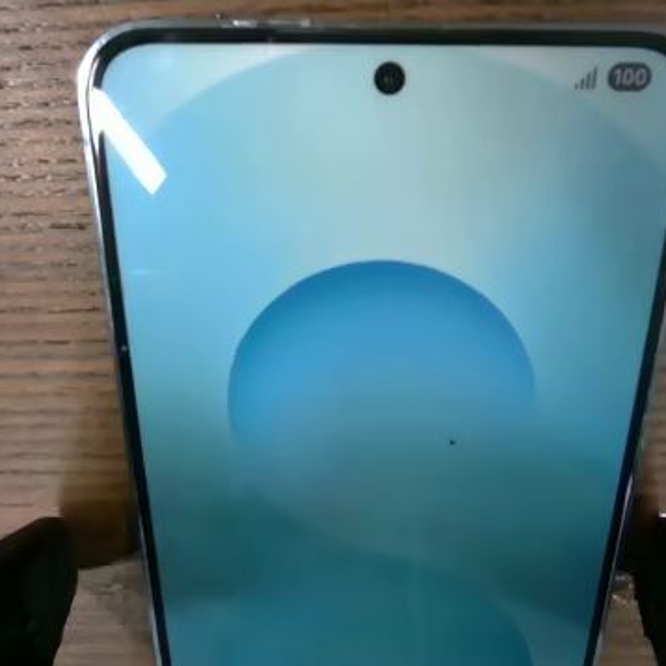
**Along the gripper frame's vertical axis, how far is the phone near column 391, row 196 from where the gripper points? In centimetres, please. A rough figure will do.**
6 cm up

